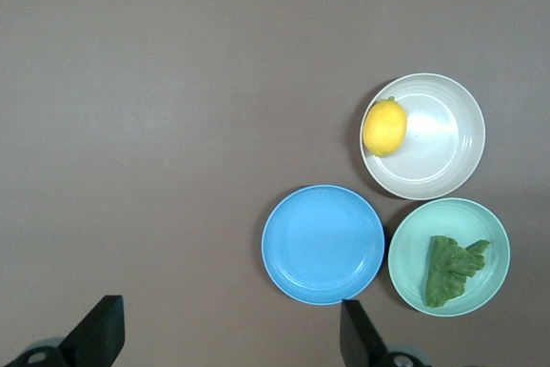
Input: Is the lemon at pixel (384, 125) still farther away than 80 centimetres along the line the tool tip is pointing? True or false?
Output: false
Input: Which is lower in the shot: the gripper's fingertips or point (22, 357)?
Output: point (22, 357)
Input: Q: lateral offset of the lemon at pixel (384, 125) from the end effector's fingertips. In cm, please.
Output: right 19.9 centimetres
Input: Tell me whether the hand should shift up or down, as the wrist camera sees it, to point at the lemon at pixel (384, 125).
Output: up
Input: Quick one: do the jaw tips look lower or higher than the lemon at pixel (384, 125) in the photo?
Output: lower
